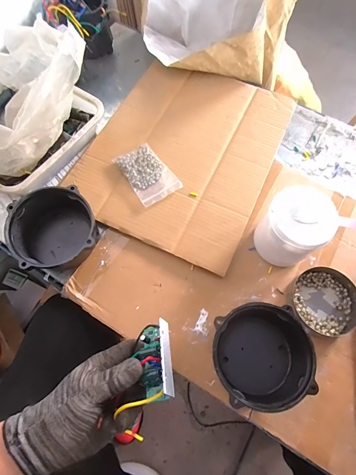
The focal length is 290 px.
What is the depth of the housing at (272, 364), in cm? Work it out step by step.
Edges: (265, 303), (265, 412)
Physical span ≈ 15.2 cm
Apparent span = 412 − 303 = 109 px
Distance = focal length × physical span ÷ apparent span = 290 × 15.2 ÷ 109 = 40.4 cm
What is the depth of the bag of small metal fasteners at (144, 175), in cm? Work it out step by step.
Edges: (133, 150), (165, 198)
Physical span ≈ 10.6 cm
Apparent span = √((165 − 133)² + (198 − 150)²) = 58 px
Distance = focal length × physical span ÷ apparent span = 290 × 10.6 ÷ 58 = 53.0 cm
